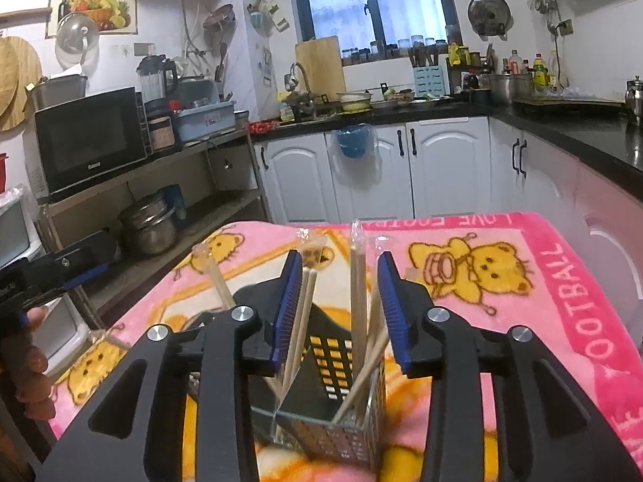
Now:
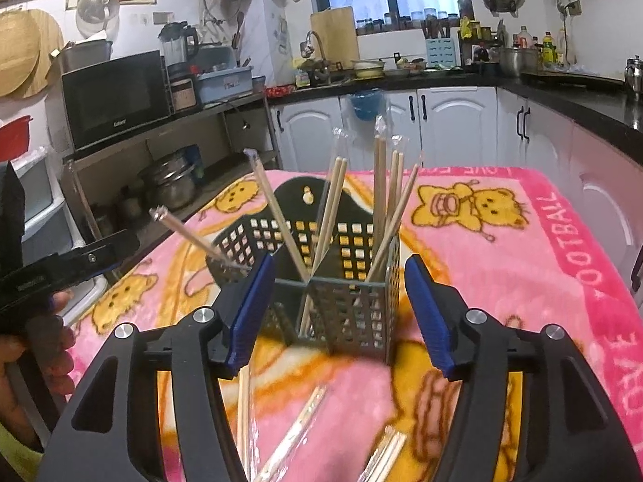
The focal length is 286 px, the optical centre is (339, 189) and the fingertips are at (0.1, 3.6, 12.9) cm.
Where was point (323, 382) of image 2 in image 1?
out of view
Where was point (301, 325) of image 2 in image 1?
[276, 434]
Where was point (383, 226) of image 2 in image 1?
[362, 346]
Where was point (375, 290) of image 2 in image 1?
[353, 429]
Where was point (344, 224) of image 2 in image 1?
[317, 338]
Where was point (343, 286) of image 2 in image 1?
[316, 424]
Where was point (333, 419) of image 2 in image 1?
out of view
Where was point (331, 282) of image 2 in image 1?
[302, 419]
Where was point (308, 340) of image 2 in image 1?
[284, 445]
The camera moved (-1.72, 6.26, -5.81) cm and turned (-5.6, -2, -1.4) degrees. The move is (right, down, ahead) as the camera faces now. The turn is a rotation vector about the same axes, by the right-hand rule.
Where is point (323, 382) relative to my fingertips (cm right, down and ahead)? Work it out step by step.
In image 1: out of view, so can't triangulate
Depth ≈ 22.4 cm
Right of the camera ≈ -1.5 cm
Down from the camera ≈ 18.2 cm
Offset = (right, down, depth) - fingertips = (-1.5, 18.2, 22.4) - (0.1, 3.6, 12.9) = (-1.6, 14.6, 9.5) cm
Between the fingers? no
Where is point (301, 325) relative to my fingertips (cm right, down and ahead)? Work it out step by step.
In image 1: (276, 434)
Lens distortion: too large to triangulate
Depth ≈ 26.1 cm
Right of the camera ≈ -3.8 cm
Down from the camera ≈ 13.6 cm
Offset = (right, down, depth) - fingertips = (-3.8, 13.6, 26.1) - (0.1, 3.6, 12.9) = (-3.9, 10.0, 13.2) cm
Between the fingers? no
